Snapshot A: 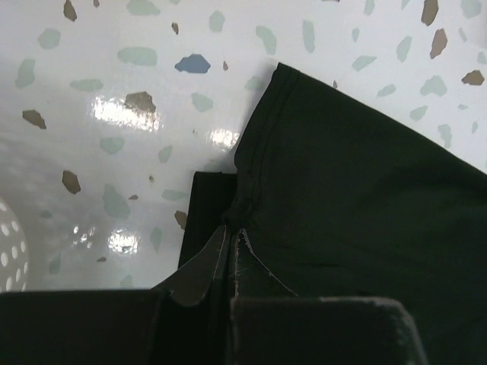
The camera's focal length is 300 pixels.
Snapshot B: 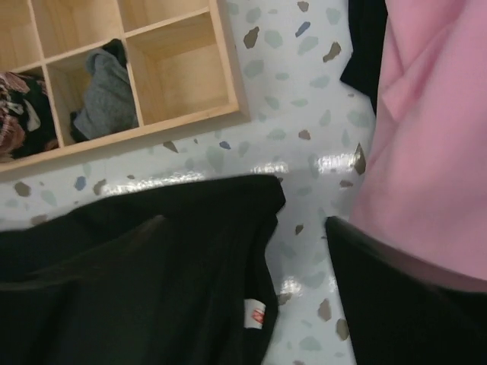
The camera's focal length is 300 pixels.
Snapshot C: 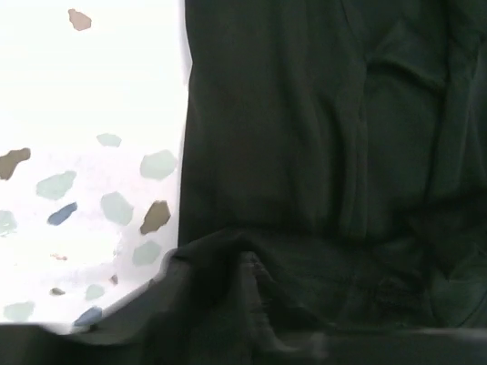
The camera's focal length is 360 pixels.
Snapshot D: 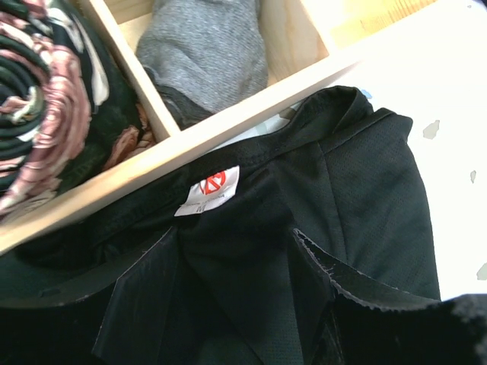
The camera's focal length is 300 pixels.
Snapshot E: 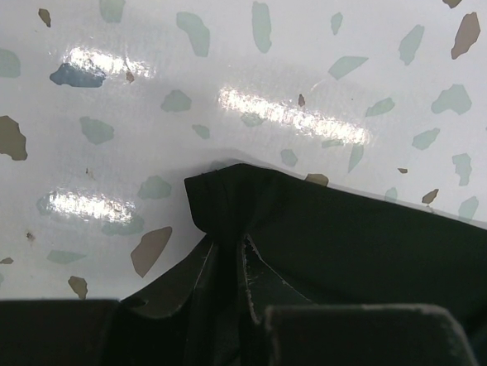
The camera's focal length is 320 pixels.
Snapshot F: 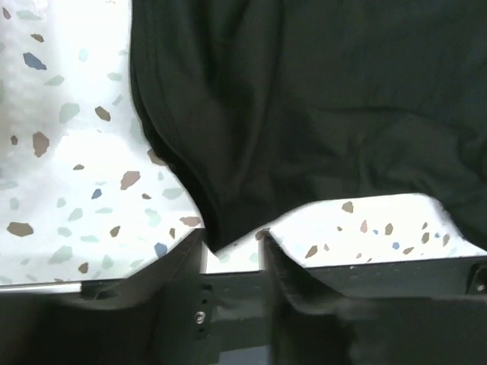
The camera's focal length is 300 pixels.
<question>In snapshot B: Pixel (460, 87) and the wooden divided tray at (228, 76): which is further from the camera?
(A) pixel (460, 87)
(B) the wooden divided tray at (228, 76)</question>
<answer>B</answer>
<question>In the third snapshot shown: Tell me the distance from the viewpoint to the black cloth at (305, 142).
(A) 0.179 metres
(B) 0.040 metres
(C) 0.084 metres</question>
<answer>A</answer>
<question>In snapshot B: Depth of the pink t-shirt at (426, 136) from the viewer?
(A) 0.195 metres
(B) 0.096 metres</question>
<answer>A</answer>
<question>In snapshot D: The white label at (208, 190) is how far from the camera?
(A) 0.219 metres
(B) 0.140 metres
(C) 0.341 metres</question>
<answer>B</answer>
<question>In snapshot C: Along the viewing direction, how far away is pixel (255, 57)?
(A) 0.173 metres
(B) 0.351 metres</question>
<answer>A</answer>
